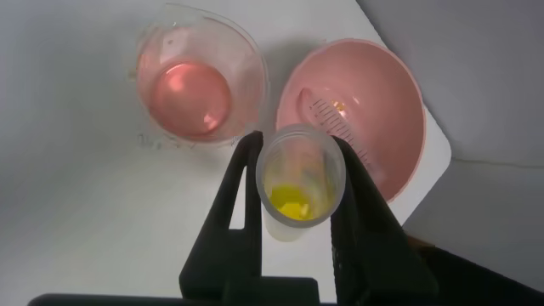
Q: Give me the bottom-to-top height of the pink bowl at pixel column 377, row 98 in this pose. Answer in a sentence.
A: It's 2.8in tall.
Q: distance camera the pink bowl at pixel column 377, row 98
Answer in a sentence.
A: The pink bowl at pixel column 377, row 98 sits about 11.0in away.
